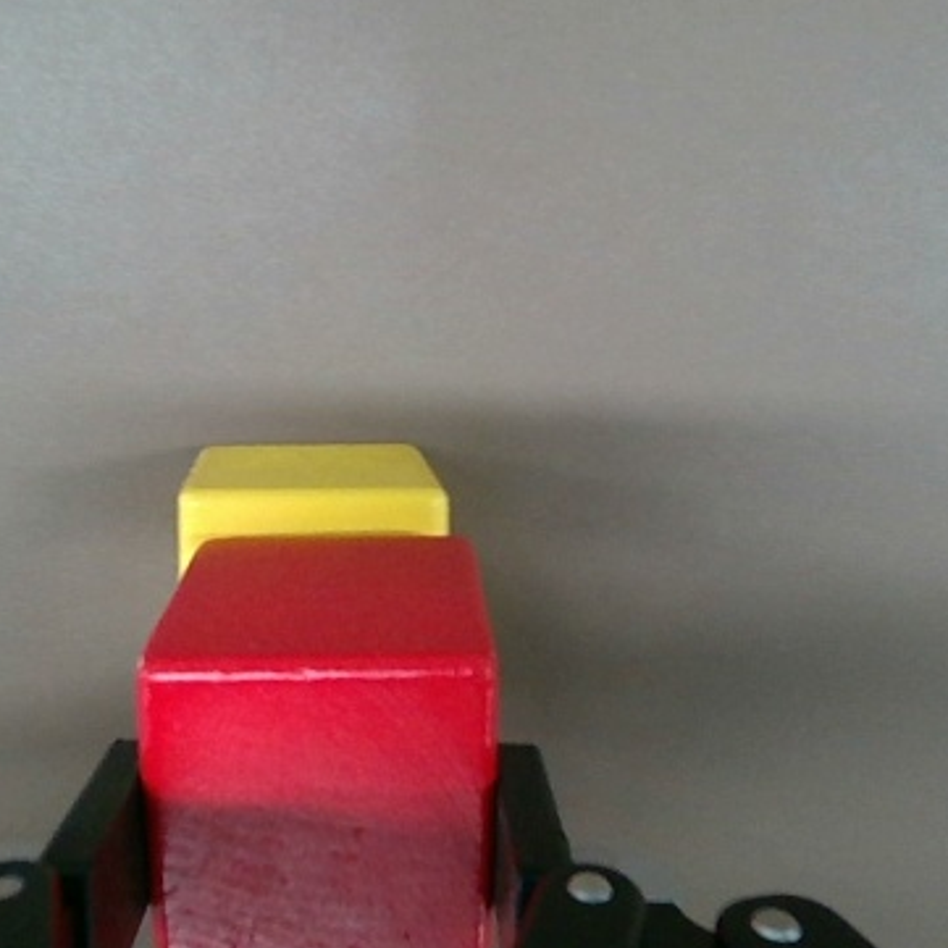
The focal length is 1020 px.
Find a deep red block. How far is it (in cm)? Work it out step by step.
Location: (319, 665)
Opposite edges: (140, 749), (497, 749)
Size in pixels = 497 - 140 = 357 px
True size ≈ 5.0 cm
Distance = focal length · true size / size in pixels = 1020 · 5.0 / 357 = 14.3 cm
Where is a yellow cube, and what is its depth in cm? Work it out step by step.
Location: (313, 495)
Opposite edges: (178, 514), (435, 474)
Size in pixels = √((435 - 178)² + (514 - 474)²) = 260 px
True size ≈ 5.1 cm
Distance = focal length · true size / size in pixels = 1020 · 5.1 / 260 = 20.0 cm
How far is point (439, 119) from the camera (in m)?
0.225
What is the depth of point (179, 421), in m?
0.230
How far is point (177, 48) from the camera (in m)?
0.219
